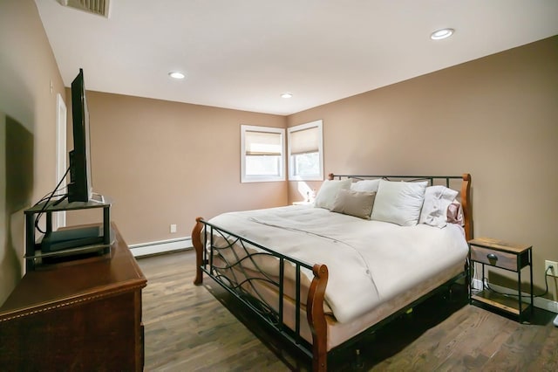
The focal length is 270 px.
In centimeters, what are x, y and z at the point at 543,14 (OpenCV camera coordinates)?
(191, -123, 198)

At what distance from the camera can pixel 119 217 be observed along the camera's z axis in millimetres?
3842

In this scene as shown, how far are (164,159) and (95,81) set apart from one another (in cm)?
130

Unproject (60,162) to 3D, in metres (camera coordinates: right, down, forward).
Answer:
(-2.35, -0.25, 2.96)

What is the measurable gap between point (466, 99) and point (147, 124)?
159 inches

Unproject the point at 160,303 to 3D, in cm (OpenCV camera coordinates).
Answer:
(-113, 112, 262)

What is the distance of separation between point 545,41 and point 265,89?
278cm

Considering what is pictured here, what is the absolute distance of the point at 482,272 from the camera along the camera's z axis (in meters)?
2.66

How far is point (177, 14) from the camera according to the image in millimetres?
1928

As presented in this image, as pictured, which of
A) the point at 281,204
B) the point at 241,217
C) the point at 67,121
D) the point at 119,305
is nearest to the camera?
the point at 119,305

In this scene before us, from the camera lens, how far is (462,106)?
9.45ft

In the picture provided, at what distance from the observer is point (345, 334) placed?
162 cm

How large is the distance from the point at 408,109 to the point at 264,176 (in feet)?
8.94

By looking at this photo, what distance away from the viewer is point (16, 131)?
4.31 ft

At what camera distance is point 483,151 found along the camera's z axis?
108 inches

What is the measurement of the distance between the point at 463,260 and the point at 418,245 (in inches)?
30.3

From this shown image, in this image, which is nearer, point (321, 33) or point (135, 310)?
point (135, 310)

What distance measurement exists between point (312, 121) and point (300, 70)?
1834mm

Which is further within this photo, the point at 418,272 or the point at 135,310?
the point at 418,272

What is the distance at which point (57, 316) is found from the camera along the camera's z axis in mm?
858

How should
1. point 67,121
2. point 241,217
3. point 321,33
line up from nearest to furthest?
point 321,33 < point 241,217 < point 67,121

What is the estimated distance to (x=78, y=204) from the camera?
1368mm

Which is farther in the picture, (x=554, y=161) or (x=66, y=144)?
(x=66, y=144)
